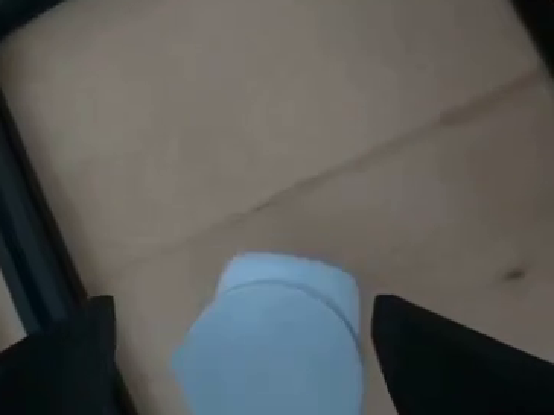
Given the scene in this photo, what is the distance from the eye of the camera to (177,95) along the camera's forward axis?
189 millimetres

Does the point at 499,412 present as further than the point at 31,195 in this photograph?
No

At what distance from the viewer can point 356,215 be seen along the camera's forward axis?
0.597ft

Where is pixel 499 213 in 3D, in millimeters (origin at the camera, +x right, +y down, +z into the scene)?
(74, 2, 180)

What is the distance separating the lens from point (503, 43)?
0.184 m

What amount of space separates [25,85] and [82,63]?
27mm

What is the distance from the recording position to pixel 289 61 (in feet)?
0.617

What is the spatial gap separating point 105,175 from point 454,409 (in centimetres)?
15.0

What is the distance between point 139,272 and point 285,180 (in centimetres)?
6.6

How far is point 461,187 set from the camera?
0.594ft

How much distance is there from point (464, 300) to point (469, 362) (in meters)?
0.106

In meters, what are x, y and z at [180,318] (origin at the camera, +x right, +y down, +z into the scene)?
(-0.037, 0.042, 0.182)

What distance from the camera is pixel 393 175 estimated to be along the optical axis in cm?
18.2

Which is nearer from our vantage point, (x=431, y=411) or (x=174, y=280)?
(x=431, y=411)

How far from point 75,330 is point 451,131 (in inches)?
5.77

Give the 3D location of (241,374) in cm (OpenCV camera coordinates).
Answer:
(-0.8, 3.5, 10.2)

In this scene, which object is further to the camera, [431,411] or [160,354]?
[160,354]

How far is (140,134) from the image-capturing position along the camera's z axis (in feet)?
0.620

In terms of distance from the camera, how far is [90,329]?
84mm

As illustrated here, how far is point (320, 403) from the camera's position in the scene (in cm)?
10.1

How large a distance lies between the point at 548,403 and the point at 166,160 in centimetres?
15.0
